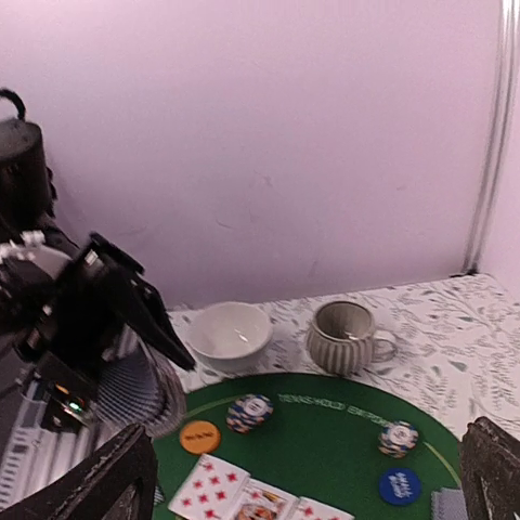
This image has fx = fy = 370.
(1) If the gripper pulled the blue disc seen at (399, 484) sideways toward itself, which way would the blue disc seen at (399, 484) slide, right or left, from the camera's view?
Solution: left
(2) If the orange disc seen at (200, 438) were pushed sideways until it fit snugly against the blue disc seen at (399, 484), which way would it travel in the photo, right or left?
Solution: right
